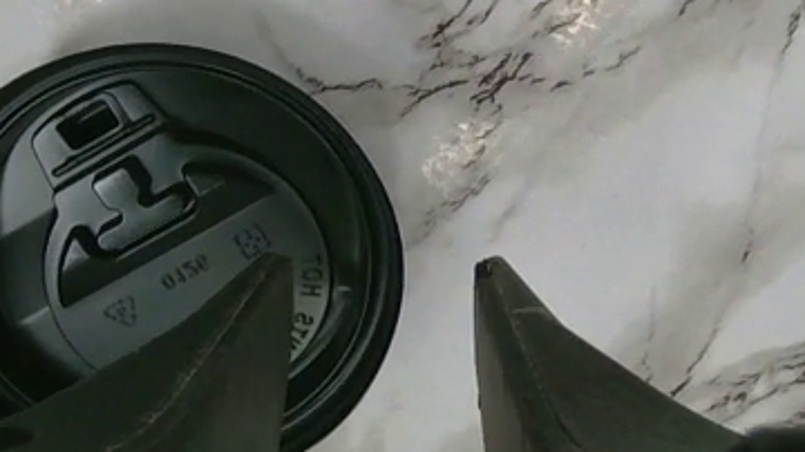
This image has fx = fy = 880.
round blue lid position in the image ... can't see any round blue lid
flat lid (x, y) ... (x=146, y=238)
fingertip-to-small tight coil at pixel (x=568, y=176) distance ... can't see any small tight coil
